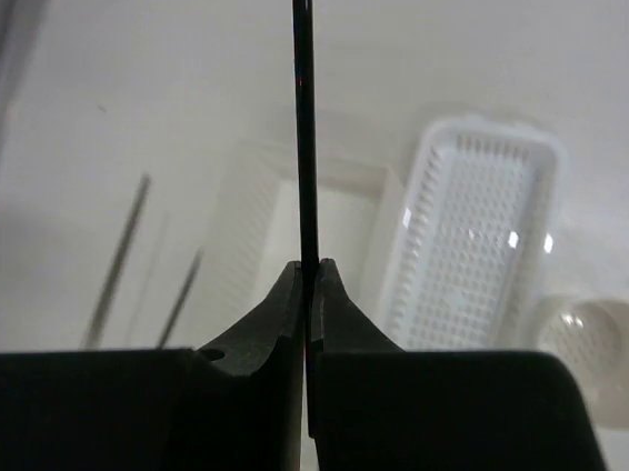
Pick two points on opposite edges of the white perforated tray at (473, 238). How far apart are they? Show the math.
Actual size ≈ 10.0 cm
Opposite edges: (402, 221), (541, 255)
Apparent size = √((541 - 402)² + (255 - 221)²) = 143 px
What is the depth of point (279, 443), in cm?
6.5
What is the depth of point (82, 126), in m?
0.49
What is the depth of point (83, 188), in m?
0.48
